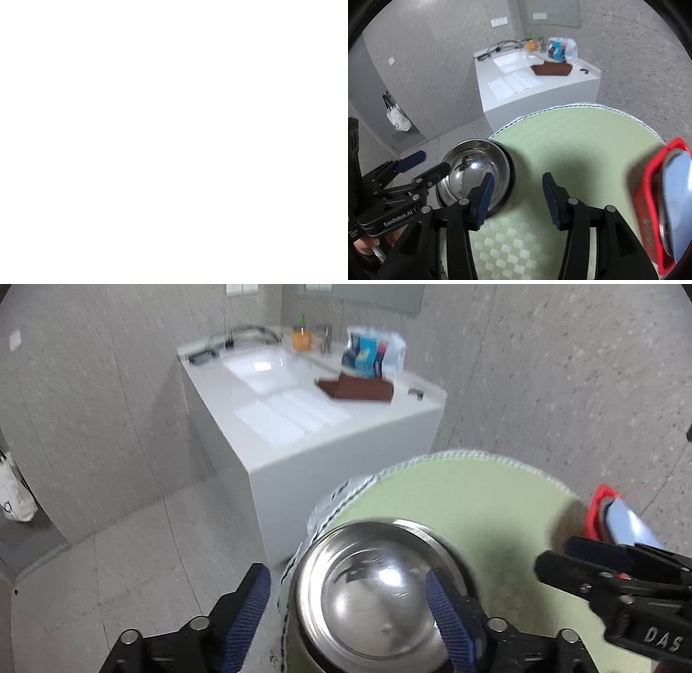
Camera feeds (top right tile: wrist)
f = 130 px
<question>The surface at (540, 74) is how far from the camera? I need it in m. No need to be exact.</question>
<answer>0.59 m</answer>
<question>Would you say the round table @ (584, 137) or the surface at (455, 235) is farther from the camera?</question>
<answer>the round table @ (584, 137)</answer>
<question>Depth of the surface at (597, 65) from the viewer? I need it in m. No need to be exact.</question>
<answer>0.49 m</answer>
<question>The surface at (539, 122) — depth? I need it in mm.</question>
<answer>296 mm</answer>
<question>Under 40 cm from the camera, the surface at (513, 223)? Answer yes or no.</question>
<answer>yes</answer>
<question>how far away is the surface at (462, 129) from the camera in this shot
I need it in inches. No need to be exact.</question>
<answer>67 in</answer>
